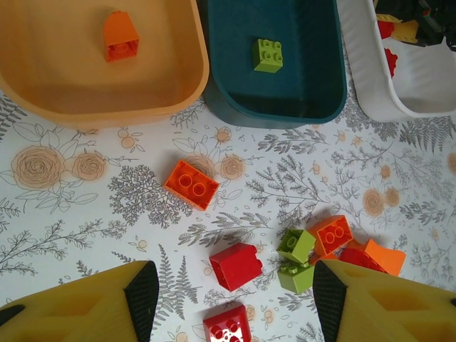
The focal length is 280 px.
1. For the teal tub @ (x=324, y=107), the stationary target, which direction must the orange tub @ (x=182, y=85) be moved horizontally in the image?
right
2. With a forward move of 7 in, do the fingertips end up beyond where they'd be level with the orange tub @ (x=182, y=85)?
no
